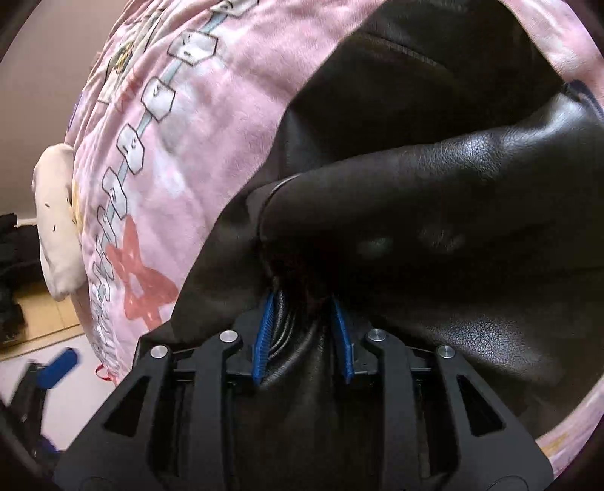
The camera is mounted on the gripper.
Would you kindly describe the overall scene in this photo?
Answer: A shiny black leather-like item lies in folds on a soft pink printed fabric. Black gripper fingers with blue parts reach in from the bottom of the view. At the left there is a rounded cream-coloured object with dark marks, along with some dark items in the background.
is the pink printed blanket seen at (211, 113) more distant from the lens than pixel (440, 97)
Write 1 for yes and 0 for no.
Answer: 1
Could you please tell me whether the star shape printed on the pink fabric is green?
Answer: No, the star is reddish.
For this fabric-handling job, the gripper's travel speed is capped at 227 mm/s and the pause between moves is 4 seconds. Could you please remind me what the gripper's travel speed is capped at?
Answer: The gripper's travel speed is capped at 227 mm/s.
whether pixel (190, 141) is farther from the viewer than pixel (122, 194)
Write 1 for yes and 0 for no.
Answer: 0
